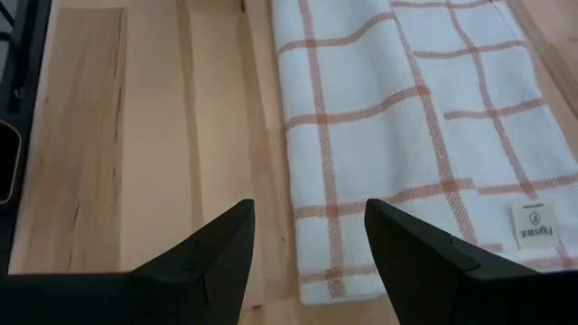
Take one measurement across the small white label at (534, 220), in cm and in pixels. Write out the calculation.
Real size ≈ 3.0 cm
Endpoints: (533, 202), (538, 248)
Apparent size = √((538 − 533)² + (248 − 202)²) = 46 px
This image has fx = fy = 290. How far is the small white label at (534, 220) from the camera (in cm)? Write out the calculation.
Distance from the camera = focal length × real size / apparent size = 290 × 3.0 / 46 = 18.9 cm
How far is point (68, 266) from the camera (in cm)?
14.8
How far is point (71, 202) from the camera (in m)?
0.159
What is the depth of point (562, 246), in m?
0.181
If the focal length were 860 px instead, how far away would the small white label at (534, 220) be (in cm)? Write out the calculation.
Distance from the camera = focal length × real size / apparent size = 860 × 3.0 / 46 = 56.1 cm
